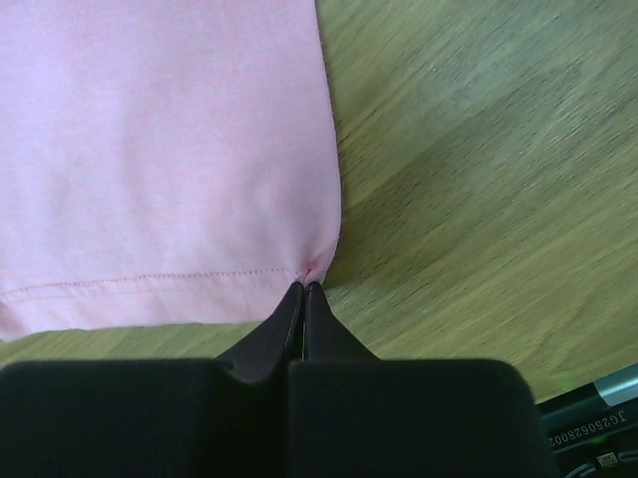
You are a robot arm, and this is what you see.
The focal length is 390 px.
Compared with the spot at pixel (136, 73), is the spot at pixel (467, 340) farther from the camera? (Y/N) Y
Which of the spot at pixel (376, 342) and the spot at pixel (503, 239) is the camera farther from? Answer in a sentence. Depth comparison of the spot at pixel (376, 342) and the spot at pixel (503, 239): the farther is the spot at pixel (376, 342).
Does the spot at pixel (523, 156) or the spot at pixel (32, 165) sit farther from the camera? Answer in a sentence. Of the spot at pixel (523, 156) and the spot at pixel (32, 165), the more remote from the camera is the spot at pixel (32, 165).
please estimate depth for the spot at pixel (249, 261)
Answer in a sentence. The spot at pixel (249, 261) lies at roughly 15.0 centimetres from the camera.
